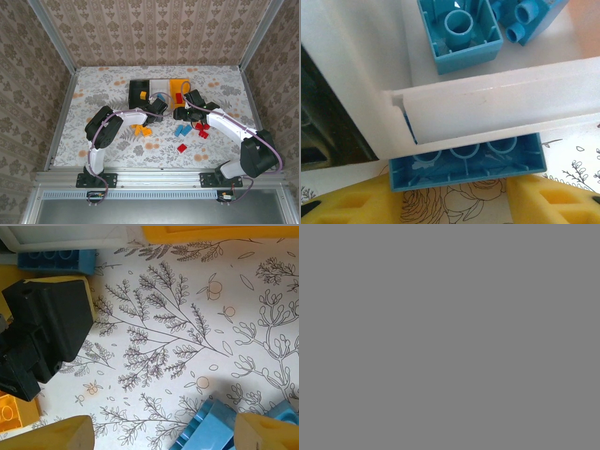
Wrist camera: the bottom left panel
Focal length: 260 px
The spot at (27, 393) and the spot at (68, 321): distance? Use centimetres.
5.0 cm
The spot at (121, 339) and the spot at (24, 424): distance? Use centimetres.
11.4 cm
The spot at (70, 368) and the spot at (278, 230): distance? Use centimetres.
19.2 cm
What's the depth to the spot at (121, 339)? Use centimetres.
21.1 cm
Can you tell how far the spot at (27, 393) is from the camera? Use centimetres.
15.8 cm
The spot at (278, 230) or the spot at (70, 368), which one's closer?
the spot at (278, 230)
